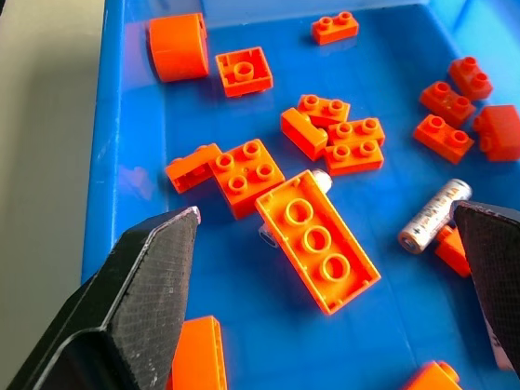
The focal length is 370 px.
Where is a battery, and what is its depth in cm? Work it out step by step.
Location: (416, 235)
Opposite edges: (424, 206), (445, 224)
Size in pixels = √((445 − 424)² + (224 − 206)²) = 28 px
Actual size ≈ 1.3 cm
Depth = focal length × actual size / size in pixels = 370 × 1.3 / 28 = 17.2 cm
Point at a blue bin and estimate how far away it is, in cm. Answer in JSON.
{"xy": [302, 365], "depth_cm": 15.5}
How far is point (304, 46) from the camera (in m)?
0.257
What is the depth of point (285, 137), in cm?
21.7
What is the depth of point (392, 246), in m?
0.184
